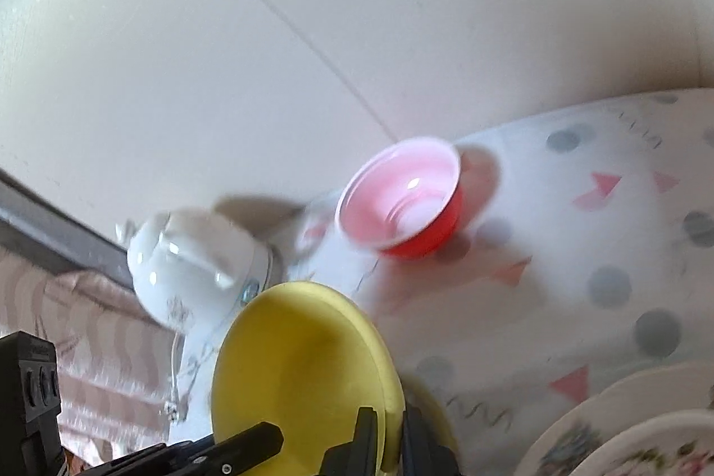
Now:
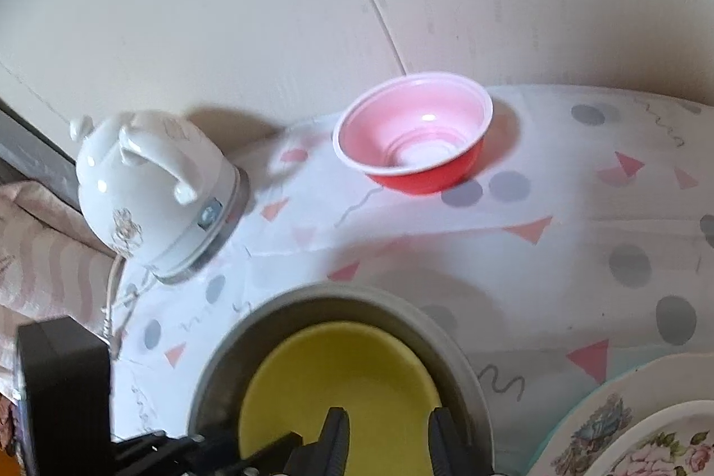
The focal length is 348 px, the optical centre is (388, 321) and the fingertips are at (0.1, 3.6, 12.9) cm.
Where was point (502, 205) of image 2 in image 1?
[487, 253]
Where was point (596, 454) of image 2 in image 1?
[567, 473]
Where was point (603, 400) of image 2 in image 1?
[569, 425]
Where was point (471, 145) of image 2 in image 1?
[447, 203]
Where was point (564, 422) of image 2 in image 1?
[534, 448]
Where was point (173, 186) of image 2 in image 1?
[213, 276]
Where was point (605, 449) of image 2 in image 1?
[575, 468]
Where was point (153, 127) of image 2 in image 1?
[186, 229]
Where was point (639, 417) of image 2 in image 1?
[610, 436]
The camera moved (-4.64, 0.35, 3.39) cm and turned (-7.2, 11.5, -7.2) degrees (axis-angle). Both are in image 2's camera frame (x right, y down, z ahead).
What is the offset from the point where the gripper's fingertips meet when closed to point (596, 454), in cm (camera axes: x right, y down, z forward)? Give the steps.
In image 1: (567, 473)
Lens distortion: too large to triangulate
Estimated depth ≈ 12.9 cm
Right of the camera ≈ 9.5 cm
Down from the camera ≈ 6.0 cm
Offset = (right, down, depth) - fingertips = (9.5, 6.0, 12.9) - (0.1, 3.6, 12.9) = (9.4, 2.4, 0.0) cm
Would closing now pinch that exact spot? no
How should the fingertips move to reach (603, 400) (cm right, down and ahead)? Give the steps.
In image 1: (569, 425)
Lens distortion: too large to triangulate
Estimated depth ≈ 13.0 cm
Right of the camera ≈ 9.5 cm
Down from the camera ≈ 3.5 cm
Offset = (right, down, depth) - fingertips = (9.5, 3.5, 13.0) - (0.1, 3.6, 12.9) = (9.4, -0.1, 0.1) cm
Would closing now pinch that exact spot? no
